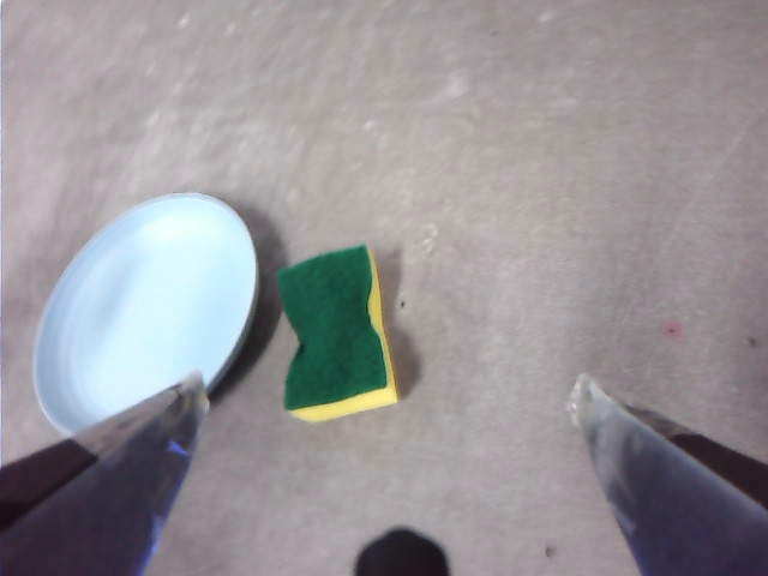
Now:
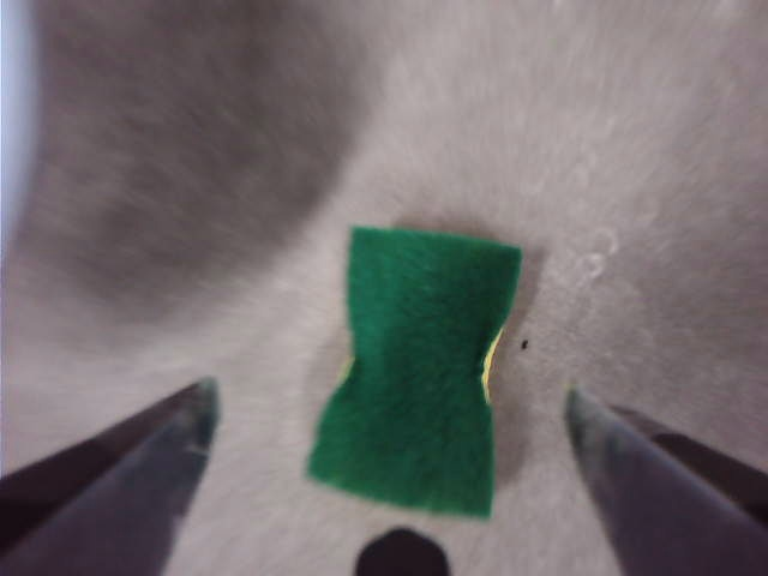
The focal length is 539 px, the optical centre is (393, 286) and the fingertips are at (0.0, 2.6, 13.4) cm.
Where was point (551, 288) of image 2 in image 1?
[408, 268]
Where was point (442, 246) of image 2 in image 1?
[322, 260]
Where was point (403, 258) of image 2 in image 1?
[304, 274]
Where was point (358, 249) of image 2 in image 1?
[282, 282]
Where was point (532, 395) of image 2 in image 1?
[414, 328]
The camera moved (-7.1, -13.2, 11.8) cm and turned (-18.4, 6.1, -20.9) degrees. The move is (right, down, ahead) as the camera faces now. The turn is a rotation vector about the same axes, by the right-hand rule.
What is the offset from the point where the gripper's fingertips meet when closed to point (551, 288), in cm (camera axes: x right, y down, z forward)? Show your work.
In image 1: (408, 268)
Lens distortion: small
With the camera's turn undone = (408, 268) rotated by (18.4, -6.1, 20.9) degrees = (389, 87)
Shift in y = 87 - 288 = -201 px
Pixels from centre = 87 - 286 = -199 px
Depth = (focal length × move down - pixels from centre × move ahead) / shift = (539 × (-13.2) - (-199) × 11.8) / (-201) = (-7114.8 - (-2348.2)) / (-201) = -4766.6 / (-201) = 23.7 cm
Right of the camera = (x - centre x) × depth / focal length = (551 - 393) × 23.7 / 539 = 6.9 cm
Down from the camera = (y - centre y) × depth / focal length = (288 - 286) × 23.7 / 539 = 0.1 cm
Offset = (right, down, depth) - fingertips = (6.9, 0.1, 23.7) - (0.0, 2.6, 13.4) = (6.9, -2.5, 10.3) cm
Between the fingers? no
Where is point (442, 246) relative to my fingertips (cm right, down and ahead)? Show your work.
In image 1: (322, 260)
Lens distortion: small
With the camera's turn undone = (322, 260) rotated by (18.4, -6.1, 20.9) degrees = (304, 41)
Shift in y = 41 - 246 = -205 px
Pixels from centre = 41 - 286 = -245 px
Depth = (focal length × move down - pixels from centre × move ahead) / shift = (539 × (-13.2) - (-245) × 11.8) / (-205) = (-7114.8 - (-2891)) / (-205) = -4223.8 / (-205) = 20.6 cm
Right of the camera = (x - centre x) × depth / focal length = (442 - 393) × 20.6 / 539 = 1.9 cm
Down from the camera = (y - centre y) × depth / focal length = (246 - 286) × 20.6 / 539 = -1.5 cm
Offset = (right, down, depth) - fingertips = (1.9, -1.5, 20.6) - (0.0, 2.6, 13.4) = (1.9, -4.1, 7.2) cm
Between the fingers? no
